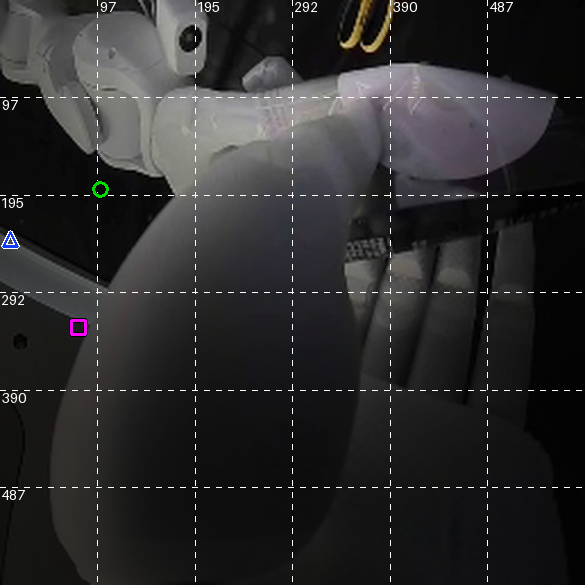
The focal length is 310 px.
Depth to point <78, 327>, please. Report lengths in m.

1.293 meters

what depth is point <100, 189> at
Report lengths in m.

1.171 meters

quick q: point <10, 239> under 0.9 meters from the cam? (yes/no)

no

